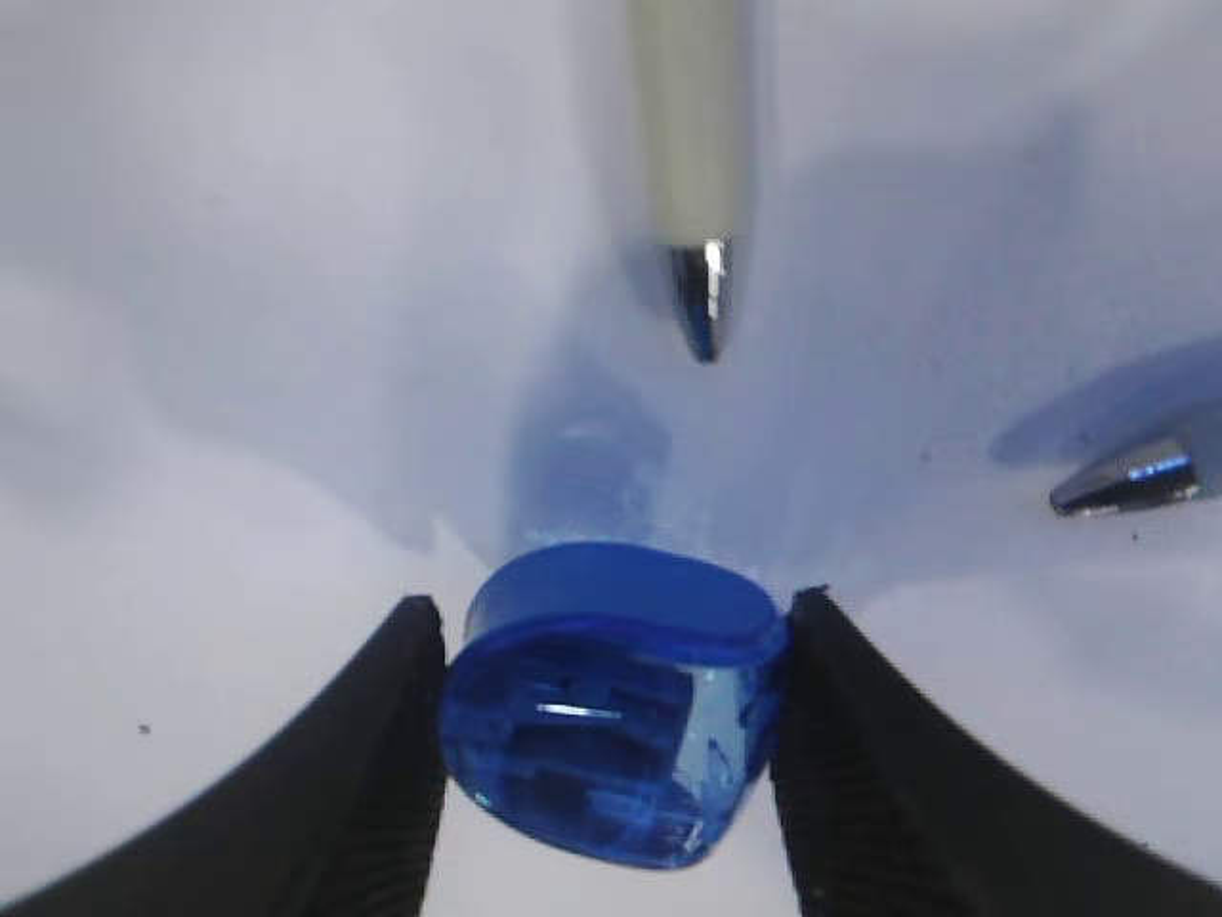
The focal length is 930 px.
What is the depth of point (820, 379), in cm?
12.6
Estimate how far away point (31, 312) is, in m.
0.129
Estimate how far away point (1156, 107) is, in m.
0.108
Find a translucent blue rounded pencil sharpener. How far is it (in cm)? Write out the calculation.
Pixel: (613, 698)
Opposite edges: (456, 661), (774, 741)
Apparent span = √((774 - 456)² + (741 - 661)²) = 328 px
Physical span ≈ 3.8 cm
Distance from the camera = focal length · physical span / apparent span = 930 · 3.8 / 328 = 10.8 cm
